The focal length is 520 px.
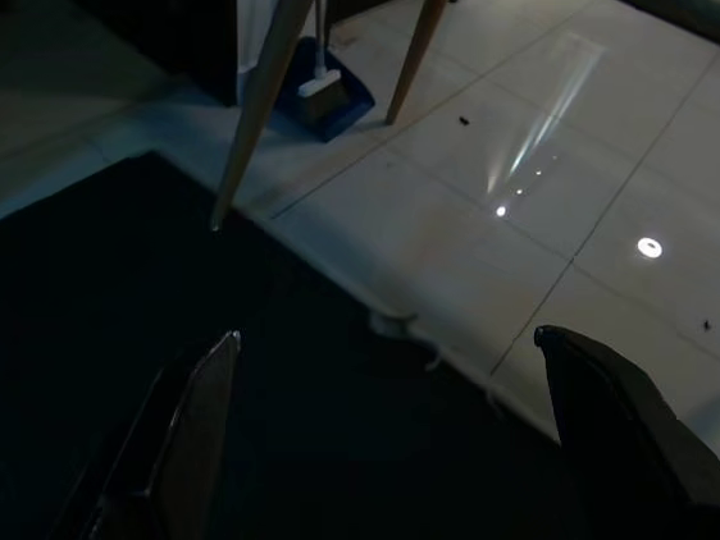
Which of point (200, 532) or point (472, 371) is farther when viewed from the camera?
point (472, 371)

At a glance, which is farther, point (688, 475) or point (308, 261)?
point (308, 261)

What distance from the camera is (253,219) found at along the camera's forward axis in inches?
42.72

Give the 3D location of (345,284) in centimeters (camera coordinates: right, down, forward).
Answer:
(-3.0, 2.9, 103.7)

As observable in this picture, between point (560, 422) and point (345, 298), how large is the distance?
2.971 feet

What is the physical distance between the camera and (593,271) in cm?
119.7

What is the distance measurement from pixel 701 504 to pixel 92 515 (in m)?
0.075

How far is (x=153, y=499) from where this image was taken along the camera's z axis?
6.7 cm

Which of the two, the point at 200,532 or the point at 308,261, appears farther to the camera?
the point at 308,261

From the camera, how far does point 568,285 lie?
1158mm

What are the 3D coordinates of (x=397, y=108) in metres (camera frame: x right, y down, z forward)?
(0.099, -0.430, 1.382)

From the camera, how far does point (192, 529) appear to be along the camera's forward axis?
0.081 metres

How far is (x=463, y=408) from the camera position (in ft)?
3.029

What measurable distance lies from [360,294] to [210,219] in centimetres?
34.1

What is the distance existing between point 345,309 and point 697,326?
78.6 cm

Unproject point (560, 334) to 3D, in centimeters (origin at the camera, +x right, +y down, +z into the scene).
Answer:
(4.0, 1.3, 10.5)

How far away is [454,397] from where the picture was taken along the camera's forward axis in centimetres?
93.2

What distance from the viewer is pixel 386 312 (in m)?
1.019

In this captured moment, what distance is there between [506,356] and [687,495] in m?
0.994

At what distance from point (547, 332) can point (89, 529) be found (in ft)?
0.293

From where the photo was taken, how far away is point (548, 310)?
3.624 feet
